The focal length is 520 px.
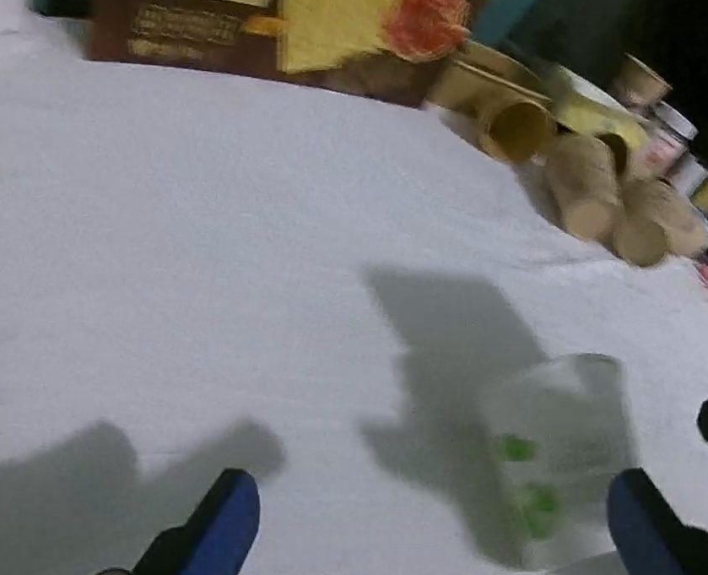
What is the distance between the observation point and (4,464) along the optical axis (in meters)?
0.152

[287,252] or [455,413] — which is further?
[287,252]

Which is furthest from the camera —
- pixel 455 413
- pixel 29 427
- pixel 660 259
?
pixel 660 259

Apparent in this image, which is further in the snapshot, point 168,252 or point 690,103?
point 690,103

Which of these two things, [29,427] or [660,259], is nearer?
[29,427]

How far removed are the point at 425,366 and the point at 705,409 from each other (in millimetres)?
148

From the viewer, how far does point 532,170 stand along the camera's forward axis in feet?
1.684

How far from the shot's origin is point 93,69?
0.345 m

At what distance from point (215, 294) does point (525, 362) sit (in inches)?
7.25

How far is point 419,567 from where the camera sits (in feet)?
0.614

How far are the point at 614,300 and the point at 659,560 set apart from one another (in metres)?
0.363

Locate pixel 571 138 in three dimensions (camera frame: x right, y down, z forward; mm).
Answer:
(205, -149, 455)

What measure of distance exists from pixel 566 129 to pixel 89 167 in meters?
0.508

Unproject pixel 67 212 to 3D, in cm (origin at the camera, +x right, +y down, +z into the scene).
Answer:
(-15.4, -4.2, 24.5)

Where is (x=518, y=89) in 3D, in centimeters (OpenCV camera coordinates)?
(17.4, -22.2, 52.5)

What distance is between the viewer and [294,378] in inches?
9.14

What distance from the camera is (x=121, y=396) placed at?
19.3 centimetres

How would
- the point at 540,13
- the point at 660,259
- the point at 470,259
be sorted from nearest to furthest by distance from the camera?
the point at 470,259 < the point at 660,259 < the point at 540,13

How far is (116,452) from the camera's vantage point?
176mm

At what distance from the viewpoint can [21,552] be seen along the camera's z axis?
13.4 centimetres

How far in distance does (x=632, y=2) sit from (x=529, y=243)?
46.18 inches

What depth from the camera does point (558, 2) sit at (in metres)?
1.219

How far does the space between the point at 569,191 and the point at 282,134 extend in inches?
10.01
